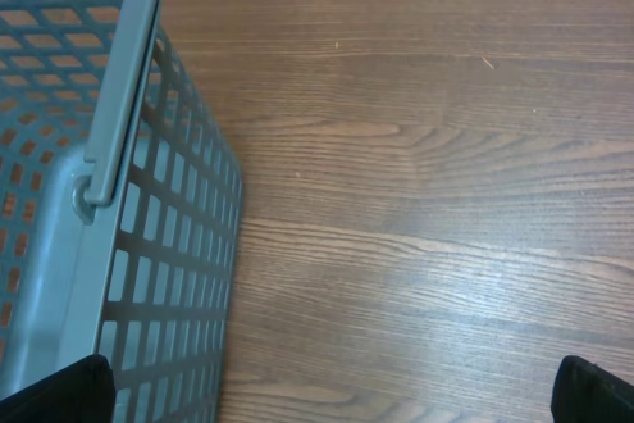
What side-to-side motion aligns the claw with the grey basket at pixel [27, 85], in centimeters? 28.7 centimeters to the left
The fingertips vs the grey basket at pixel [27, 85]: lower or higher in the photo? lower
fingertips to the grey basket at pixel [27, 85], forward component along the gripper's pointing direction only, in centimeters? 34.3 centimeters
